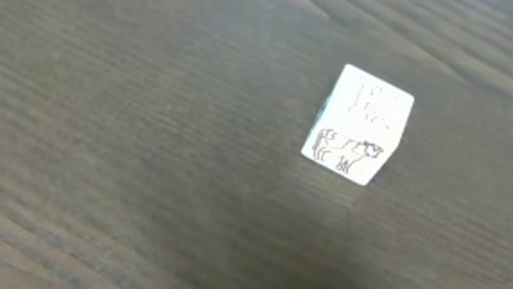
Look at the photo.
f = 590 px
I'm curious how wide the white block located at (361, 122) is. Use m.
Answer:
0.031
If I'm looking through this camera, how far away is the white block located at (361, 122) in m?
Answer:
0.218
